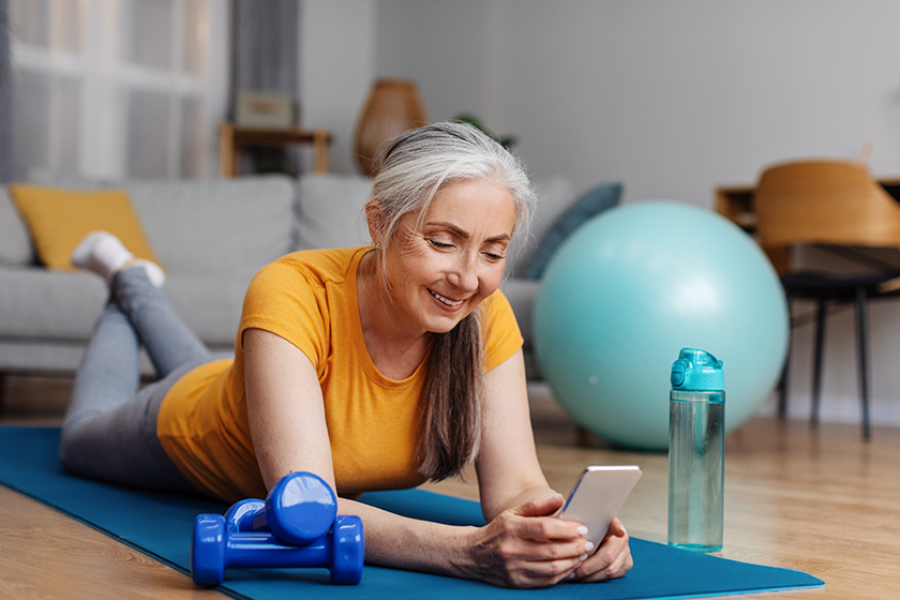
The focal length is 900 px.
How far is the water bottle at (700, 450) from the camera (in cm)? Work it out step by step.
Edges: (698, 349), (695, 550)
Actual size ≈ 28.6 cm
Size in pixels = sqrt((698 - 695)^2 + (550 - 349)^2) = 201 px
Distance from the camera = focal length * actual size / size in pixels = 900 * 28.6 / 201 = 128.1 cm
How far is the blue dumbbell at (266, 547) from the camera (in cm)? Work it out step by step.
Edges: (191, 549), (364, 549)
Actual size ≈ 20.0 cm
Size in pixels = 364 - 191 = 173 px
Distance from the camera = focal length * actual size / size in pixels = 900 * 20.0 / 173 = 104.0 cm
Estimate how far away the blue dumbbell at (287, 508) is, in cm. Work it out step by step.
Edges: (229, 530), (322, 479)
Actual size ≈ 11.9 cm
Size in pixels = sqrt((322 - 229)^2 + (530 - 479)^2) = 106 px
Distance from the camera = focal length * actual size / size in pixels = 900 * 11.9 / 106 = 101.0 cm
